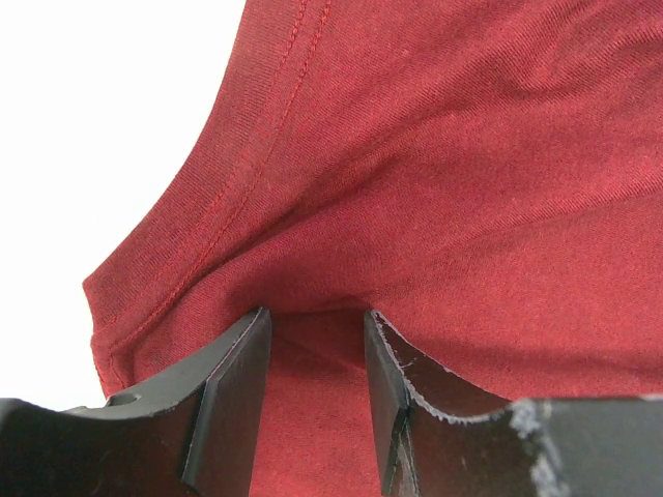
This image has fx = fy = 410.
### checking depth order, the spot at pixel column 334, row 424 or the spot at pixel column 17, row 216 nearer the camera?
The spot at pixel column 17, row 216

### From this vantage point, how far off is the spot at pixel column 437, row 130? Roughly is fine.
Approximately 126 mm

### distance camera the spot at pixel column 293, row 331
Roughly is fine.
Approximately 150 mm

